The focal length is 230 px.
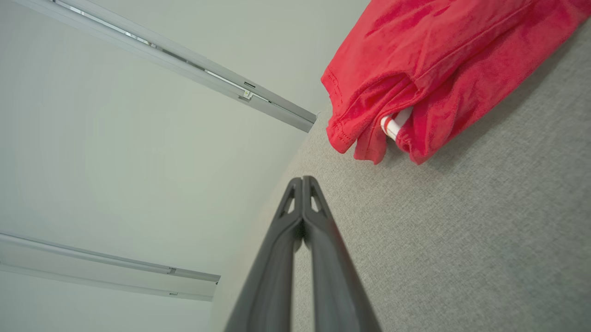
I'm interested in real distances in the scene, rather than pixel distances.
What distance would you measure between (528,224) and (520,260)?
19 mm

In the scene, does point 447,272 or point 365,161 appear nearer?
point 447,272

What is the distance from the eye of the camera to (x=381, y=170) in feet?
0.667

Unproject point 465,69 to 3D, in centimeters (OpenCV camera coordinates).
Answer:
(10.0, -5.5, 12.9)

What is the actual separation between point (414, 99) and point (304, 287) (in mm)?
223

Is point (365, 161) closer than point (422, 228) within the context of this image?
No

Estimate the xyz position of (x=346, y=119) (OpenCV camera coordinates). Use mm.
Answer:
(42, -35, 178)

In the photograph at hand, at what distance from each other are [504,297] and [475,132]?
96mm

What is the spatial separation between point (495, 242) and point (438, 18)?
0.432ft

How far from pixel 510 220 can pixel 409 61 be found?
106mm

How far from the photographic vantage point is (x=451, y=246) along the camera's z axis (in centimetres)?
14.0

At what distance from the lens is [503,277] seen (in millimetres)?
116

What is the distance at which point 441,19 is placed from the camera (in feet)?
0.419

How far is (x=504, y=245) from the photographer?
0.119 metres

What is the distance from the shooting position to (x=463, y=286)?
130mm

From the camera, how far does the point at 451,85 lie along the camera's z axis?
0.440 ft

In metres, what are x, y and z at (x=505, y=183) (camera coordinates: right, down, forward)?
(0.120, 0.011, 0.125)

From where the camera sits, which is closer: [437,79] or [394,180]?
[437,79]

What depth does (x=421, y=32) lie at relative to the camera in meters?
0.135

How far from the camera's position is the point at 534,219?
4.37 inches

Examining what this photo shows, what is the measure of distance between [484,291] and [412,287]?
0.140 ft
